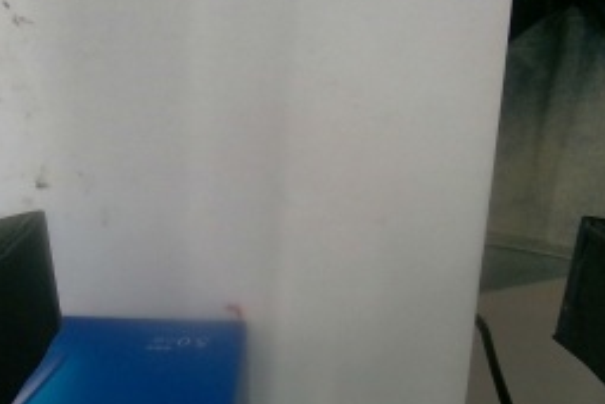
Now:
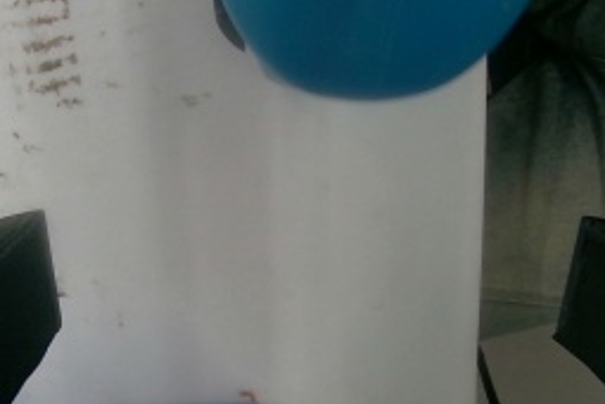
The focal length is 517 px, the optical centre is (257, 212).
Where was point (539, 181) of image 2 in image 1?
[554, 124]
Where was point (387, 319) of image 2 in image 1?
[388, 236]
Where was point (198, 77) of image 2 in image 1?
out of view
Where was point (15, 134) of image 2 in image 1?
[5, 3]
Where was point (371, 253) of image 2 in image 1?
[376, 161]
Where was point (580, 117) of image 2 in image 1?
[602, 61]
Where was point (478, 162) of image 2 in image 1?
[498, 68]
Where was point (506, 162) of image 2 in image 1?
[521, 105]
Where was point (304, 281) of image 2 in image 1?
[303, 188]
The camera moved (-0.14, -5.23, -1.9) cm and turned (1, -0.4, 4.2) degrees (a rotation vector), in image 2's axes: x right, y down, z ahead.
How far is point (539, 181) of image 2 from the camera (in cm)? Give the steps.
Match in image 1: (554, 124)
Lens distortion: small
With the camera's turn undone = (554, 124) rotated by (-1, 0.4, -4.2) degrees = (551, 111)
Parallax in y = 111 - 181 = -70 px
Pixels from centre = 111 - 212 = -101 px
Depth = (focal length · move down - pixels from centre · move ahead) / parallax = (517 · (-5.23) - (-101) · (-1.9)) / (-70) = (-2703.91 - 191.9) / (-70) = -2895.81 / (-70) = 41.4 cm
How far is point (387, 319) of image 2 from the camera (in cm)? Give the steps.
Match in image 1: (388, 236)
Lens distortion: small
With the camera's turn undone = (388, 236) rotated by (-1, 0.4, -4.2) degrees = (394, 235)
Parallax in y = 235 - 319 = -84 px
Pixels from centre = 235 - 212 = 23 px
Depth = (focal length · move down - pixels from centre · move ahead) / parallax = (517 · (-5.23) - 23 · (-1.9)) / (-84) = (-2703.91 - (-43.7)) / (-84) = -2660.21 / (-84) = 31.7 cm
